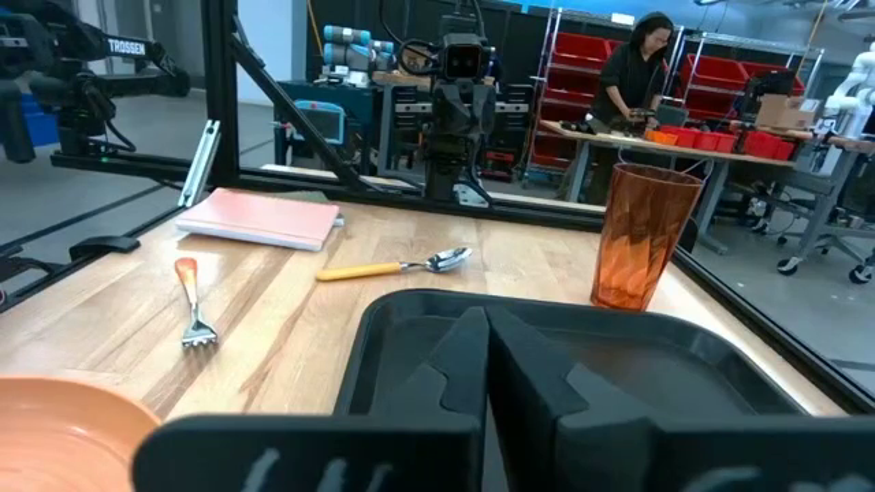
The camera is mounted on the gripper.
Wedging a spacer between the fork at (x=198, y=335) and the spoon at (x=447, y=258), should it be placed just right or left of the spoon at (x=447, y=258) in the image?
left
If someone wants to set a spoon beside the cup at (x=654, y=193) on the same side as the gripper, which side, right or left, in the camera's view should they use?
left
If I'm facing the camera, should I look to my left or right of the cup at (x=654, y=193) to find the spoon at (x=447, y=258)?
right
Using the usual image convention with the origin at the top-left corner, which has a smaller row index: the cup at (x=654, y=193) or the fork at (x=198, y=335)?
the cup
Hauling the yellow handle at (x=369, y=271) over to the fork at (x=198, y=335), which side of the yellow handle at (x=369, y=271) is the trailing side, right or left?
right
